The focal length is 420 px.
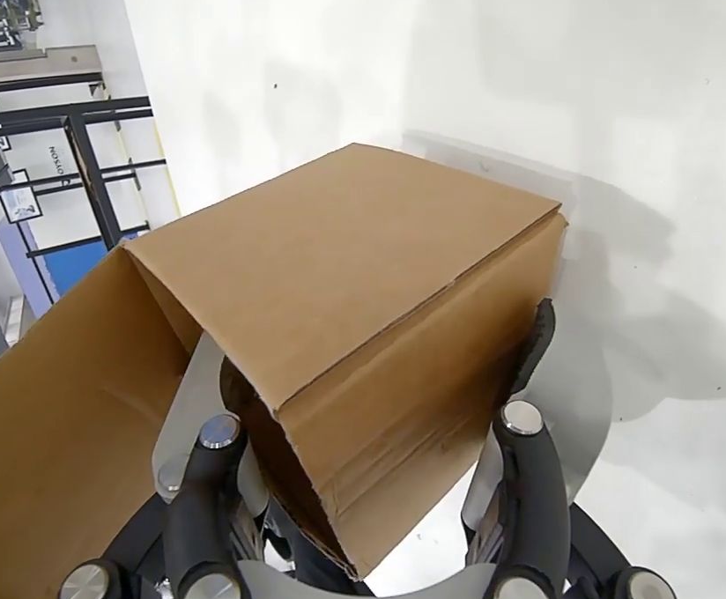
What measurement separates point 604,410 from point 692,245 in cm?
4.1

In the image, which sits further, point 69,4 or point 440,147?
point 69,4

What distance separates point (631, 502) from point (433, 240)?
0.102 m

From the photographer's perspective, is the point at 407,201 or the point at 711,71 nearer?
the point at 711,71

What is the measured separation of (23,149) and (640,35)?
4.359 m

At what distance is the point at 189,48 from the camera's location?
0.288m

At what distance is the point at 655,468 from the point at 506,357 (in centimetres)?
5.5

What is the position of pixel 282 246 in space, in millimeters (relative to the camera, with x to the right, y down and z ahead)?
(-20, -13, 102)

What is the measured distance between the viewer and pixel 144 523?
8.0cm

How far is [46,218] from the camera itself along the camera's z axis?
346.5cm

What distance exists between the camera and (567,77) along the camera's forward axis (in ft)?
0.314

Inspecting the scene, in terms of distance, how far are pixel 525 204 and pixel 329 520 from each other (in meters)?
0.087

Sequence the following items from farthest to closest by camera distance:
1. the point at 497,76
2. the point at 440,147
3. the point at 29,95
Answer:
the point at 29,95 > the point at 440,147 > the point at 497,76

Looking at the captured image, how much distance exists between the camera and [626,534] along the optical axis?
0.402 ft

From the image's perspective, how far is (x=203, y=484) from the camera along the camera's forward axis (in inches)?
2.96

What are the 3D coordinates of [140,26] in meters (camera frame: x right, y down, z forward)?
(-0.191, -0.232, 0.361)

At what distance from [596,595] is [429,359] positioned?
0.052 meters

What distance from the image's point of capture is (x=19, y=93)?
3.210 m

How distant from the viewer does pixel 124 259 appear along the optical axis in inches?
4.56

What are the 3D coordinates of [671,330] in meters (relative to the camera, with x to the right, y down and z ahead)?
(0.073, 0.007, 0.093)

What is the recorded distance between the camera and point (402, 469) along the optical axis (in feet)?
0.335

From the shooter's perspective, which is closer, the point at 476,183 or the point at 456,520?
the point at 476,183

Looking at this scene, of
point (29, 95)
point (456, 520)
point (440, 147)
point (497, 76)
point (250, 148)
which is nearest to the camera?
point (497, 76)
